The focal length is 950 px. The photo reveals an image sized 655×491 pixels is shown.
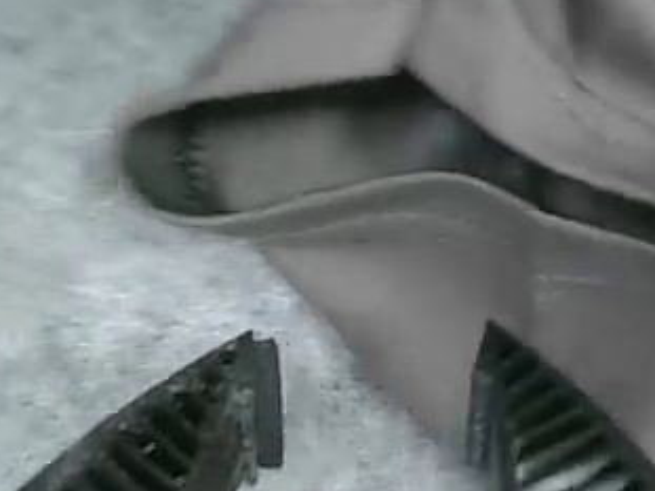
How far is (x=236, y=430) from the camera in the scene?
0.389 ft

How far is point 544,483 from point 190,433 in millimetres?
40

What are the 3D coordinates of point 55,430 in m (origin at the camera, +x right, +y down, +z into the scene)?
(-0.050, 0.034, 0.176)

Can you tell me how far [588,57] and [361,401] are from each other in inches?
3.11

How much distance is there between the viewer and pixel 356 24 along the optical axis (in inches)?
4.87

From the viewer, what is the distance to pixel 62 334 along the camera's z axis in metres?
0.168

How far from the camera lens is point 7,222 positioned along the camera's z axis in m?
0.158

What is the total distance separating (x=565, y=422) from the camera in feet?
0.360

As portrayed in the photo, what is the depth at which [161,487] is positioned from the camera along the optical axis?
0.332 ft

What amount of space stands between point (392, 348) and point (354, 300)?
1.1 centimetres

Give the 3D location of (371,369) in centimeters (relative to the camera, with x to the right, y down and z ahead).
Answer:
(0.8, 2.3, 17.3)

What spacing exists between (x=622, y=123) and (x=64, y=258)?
0.302 feet

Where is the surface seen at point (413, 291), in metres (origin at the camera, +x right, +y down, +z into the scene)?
(0.014, 0.008, 0.157)

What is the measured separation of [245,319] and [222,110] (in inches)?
1.64

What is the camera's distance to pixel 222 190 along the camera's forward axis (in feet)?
0.490

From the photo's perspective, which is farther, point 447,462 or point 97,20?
point 447,462

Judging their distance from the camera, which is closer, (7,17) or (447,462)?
(7,17)

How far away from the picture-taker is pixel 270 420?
0.129 m

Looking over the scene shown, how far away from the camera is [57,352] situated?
0.169 m

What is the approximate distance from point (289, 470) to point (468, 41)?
94mm
